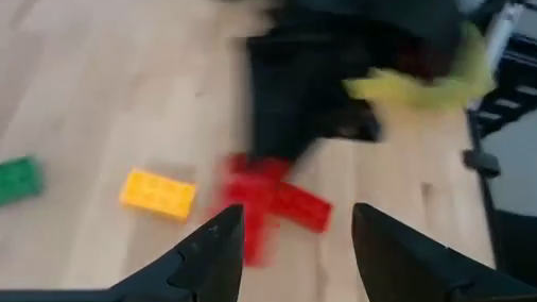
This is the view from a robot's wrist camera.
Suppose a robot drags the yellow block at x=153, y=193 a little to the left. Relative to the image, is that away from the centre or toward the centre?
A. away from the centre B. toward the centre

A.

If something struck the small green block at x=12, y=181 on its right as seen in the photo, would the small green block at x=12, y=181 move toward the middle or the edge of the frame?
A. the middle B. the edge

B.

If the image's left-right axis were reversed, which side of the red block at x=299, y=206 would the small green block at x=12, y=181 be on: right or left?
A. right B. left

A.

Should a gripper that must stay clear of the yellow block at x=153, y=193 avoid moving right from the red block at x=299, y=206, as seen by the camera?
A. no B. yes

A.

